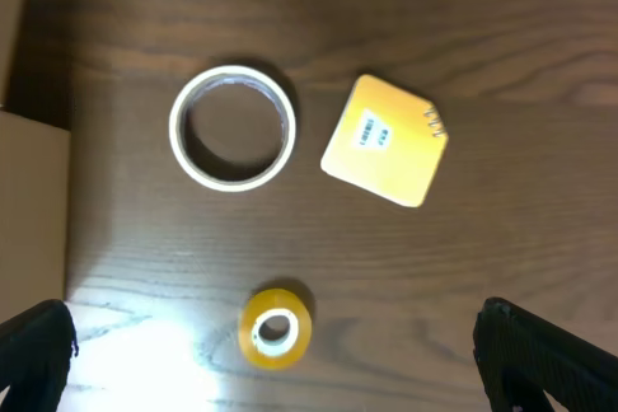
Query: How far would my fingertips travel in a straight line to get to the tape roll @ (228,74)?
Result: 23.4 cm
Query: How far would my fingertips travel in a straight line to get to the yellow notepad @ (389,140)?
Result: 24.3 cm
